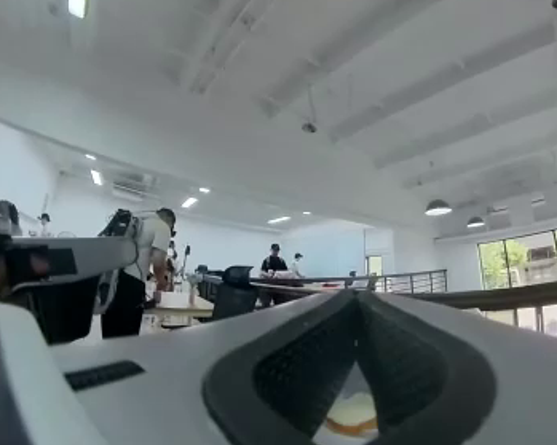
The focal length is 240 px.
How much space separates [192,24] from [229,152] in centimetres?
190.8

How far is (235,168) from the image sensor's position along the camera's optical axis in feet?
12.738

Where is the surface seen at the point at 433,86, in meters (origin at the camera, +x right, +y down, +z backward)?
(2.179, -1.965, -2.623)

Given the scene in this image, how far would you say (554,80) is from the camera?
64.61 inches

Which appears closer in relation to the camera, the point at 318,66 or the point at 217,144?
the point at 318,66

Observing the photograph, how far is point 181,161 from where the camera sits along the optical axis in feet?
11.340

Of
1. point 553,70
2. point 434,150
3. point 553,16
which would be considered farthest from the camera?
point 434,150

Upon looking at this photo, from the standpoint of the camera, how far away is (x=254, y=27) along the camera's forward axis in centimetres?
208.7

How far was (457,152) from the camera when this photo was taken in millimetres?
3996

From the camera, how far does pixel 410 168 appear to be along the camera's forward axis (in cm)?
494.6

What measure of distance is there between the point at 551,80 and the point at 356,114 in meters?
3.419

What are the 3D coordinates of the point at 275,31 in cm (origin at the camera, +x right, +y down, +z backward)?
(-17.6, -220.1, -233.3)

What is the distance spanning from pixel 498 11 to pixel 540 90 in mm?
1910

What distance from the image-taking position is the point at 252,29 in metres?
2.114

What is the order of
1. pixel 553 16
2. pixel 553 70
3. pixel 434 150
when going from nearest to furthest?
pixel 553 16
pixel 553 70
pixel 434 150

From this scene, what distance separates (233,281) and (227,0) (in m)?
2.610

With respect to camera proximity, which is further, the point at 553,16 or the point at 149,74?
the point at 149,74

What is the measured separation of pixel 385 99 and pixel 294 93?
1.478m

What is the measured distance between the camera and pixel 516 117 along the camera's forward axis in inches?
99.20

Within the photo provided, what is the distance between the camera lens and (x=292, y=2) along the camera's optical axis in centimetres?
191.8

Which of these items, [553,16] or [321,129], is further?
[321,129]

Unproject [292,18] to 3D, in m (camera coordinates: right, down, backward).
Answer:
(0.013, -2.234, -2.122)

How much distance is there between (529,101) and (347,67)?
3.324 meters
